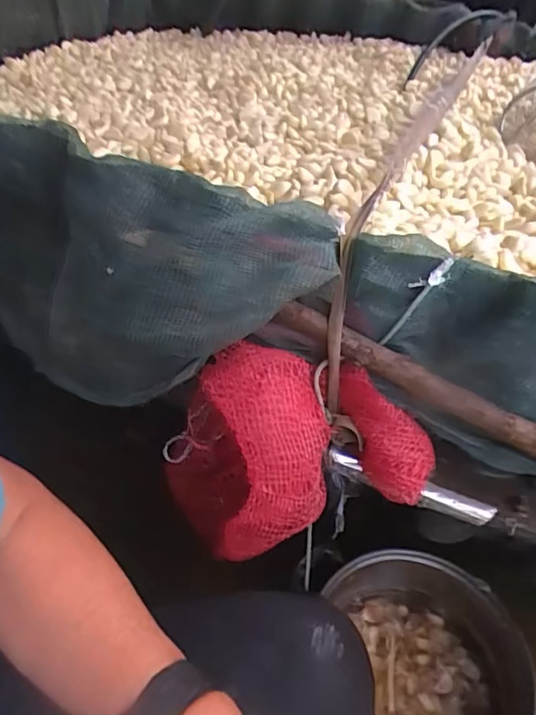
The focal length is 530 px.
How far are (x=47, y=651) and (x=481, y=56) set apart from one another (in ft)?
4.426

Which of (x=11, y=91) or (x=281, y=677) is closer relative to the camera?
(x=281, y=677)

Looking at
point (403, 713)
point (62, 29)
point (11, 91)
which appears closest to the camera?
point (403, 713)

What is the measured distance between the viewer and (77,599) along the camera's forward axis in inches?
11.97

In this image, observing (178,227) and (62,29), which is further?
(62,29)

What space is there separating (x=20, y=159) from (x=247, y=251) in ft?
0.819

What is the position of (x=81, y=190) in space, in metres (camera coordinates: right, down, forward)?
(-0.168, -0.151, 0.480)

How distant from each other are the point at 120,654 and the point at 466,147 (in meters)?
0.775

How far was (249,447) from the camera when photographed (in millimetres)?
408

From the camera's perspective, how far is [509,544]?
62.0 centimetres

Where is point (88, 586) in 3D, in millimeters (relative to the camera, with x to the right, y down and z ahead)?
(-105, 134, 310)

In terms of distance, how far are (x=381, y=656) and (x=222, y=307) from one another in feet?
1.999

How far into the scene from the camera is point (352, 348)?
449 mm

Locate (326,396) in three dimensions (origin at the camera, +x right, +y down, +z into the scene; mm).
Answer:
(52, 35, 472)

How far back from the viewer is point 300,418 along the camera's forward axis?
423 millimetres

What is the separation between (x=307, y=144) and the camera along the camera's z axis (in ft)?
2.669

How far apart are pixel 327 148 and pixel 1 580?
2.287 feet

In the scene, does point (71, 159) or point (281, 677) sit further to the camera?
point (71, 159)

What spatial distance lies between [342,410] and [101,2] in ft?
4.168

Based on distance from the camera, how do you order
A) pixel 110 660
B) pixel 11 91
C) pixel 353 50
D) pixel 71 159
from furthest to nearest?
pixel 353 50 > pixel 11 91 > pixel 71 159 > pixel 110 660

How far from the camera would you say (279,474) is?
1.319ft

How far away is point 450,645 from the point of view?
2.483 feet

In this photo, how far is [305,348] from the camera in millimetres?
471
